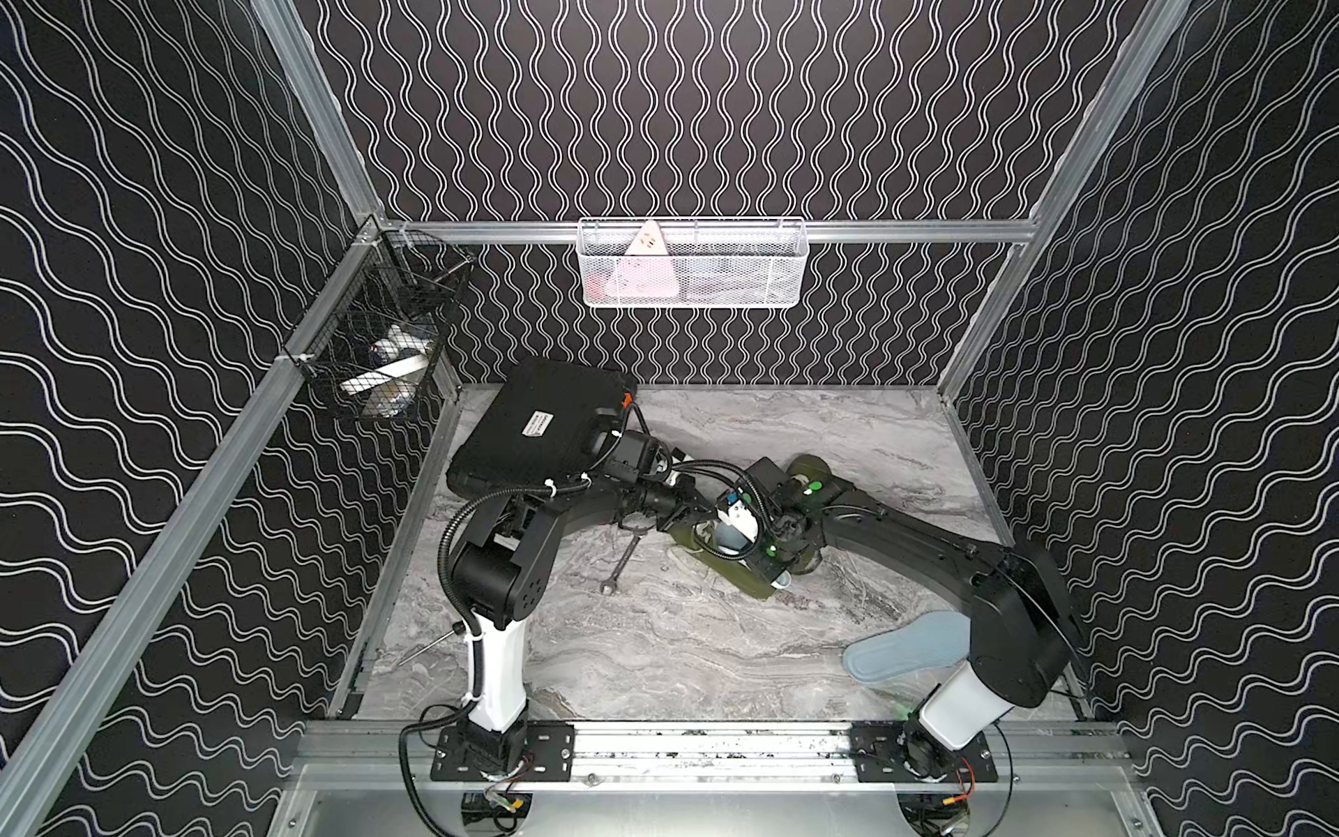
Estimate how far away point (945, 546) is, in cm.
51.0
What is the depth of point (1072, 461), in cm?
86.7
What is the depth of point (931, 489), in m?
1.05
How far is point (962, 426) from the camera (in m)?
1.22
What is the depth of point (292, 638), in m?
0.76
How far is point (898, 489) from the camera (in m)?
1.06
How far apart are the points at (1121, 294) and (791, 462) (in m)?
0.58
